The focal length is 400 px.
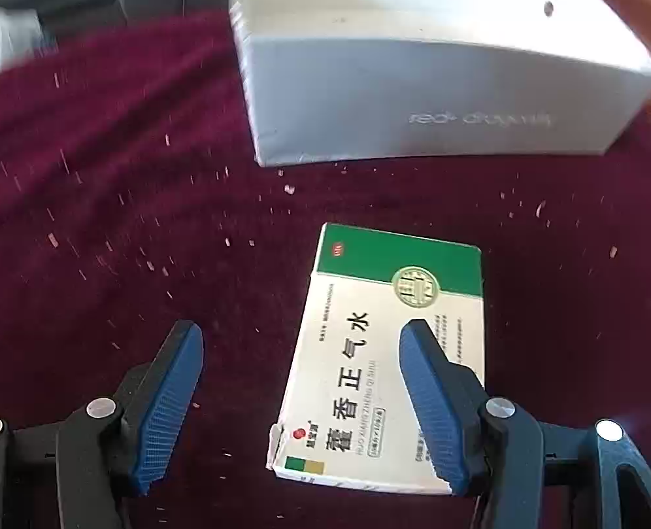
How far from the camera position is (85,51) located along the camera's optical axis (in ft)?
1.058

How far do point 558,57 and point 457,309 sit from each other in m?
0.153

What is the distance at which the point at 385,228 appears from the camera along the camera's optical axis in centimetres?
21.4

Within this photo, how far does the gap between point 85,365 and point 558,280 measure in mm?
251

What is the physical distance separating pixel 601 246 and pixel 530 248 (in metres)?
0.060

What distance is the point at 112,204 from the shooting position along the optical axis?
0.701ft

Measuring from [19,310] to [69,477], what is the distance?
0.569 ft

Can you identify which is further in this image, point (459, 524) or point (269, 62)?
point (269, 62)

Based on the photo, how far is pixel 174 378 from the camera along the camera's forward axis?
0.090m

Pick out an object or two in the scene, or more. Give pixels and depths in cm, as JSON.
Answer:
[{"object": "carton", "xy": [381, 361], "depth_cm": 13.7}]

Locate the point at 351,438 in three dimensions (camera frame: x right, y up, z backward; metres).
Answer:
(0.009, -0.057, -0.122)

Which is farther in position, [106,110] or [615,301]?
[106,110]

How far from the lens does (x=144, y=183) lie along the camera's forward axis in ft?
0.733

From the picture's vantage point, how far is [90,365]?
0.534 ft

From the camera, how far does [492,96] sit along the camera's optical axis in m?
0.200

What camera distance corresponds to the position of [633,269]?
0.673 ft

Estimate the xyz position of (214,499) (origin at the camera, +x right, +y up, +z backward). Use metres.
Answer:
(-0.042, -0.096, -0.137)
